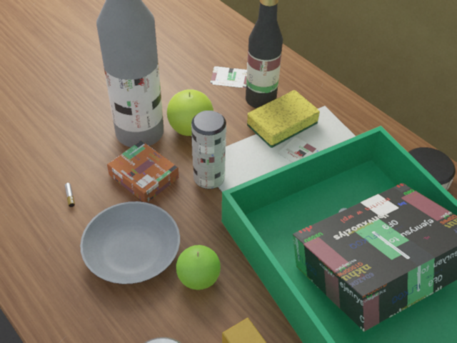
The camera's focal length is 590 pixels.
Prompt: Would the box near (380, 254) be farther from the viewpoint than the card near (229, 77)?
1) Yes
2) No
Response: 2

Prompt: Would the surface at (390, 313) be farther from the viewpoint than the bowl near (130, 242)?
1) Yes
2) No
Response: 2

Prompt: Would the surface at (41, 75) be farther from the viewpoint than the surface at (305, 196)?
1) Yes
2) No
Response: 1

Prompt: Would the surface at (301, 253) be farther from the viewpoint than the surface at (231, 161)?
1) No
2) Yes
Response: 1

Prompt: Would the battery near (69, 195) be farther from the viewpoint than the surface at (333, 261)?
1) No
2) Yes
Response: 2

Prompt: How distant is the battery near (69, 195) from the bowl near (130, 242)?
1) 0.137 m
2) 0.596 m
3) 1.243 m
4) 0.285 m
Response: 1

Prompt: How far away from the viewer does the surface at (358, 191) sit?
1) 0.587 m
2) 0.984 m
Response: 2

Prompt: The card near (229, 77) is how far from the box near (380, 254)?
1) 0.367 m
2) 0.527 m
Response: 2

